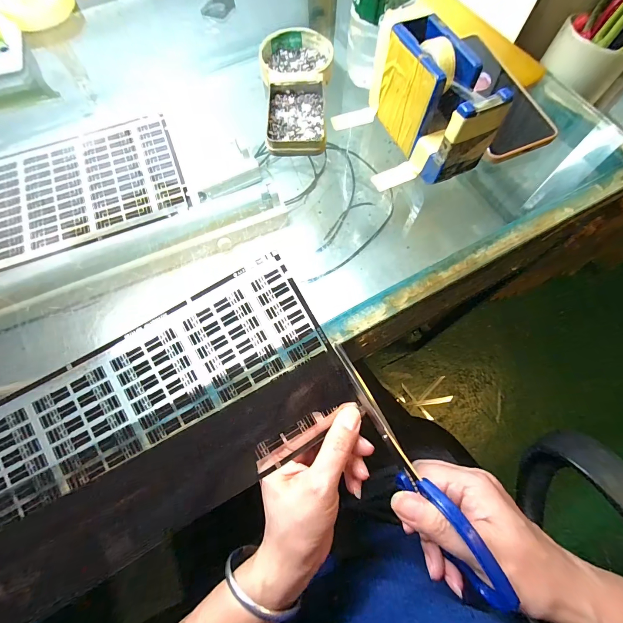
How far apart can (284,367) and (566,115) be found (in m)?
0.43

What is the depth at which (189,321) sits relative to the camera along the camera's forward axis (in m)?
0.23

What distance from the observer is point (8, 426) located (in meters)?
0.22

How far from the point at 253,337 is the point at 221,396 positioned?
0.05 m

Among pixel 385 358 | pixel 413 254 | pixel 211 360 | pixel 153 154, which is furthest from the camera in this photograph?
pixel 385 358

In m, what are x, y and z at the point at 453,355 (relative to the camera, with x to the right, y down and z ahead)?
(0.473, 0.146, 1.040)

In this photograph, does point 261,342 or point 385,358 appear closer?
point 261,342

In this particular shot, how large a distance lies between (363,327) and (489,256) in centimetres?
13.7

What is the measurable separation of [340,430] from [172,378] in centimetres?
13.0

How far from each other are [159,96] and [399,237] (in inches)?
22.03

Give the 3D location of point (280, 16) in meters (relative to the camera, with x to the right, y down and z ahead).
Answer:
(-0.062, -0.597, 0.633)

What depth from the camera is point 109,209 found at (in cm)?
29.9

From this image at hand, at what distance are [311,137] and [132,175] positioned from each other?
0.19 m

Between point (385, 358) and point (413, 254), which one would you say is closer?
point (413, 254)

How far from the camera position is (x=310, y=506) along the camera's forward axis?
0.20 meters

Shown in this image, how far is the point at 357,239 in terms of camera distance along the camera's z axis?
1.591 ft

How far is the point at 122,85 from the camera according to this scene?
0.58 m

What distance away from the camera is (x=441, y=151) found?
0.27 meters

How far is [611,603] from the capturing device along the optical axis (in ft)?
0.61

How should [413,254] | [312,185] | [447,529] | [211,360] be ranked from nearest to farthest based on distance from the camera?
[447,529], [211,360], [413,254], [312,185]

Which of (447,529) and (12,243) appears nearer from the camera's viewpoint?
(447,529)

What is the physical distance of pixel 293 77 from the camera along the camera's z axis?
33.8cm

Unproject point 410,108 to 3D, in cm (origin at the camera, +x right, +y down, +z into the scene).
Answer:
(9.0, -18.4, 28.3)
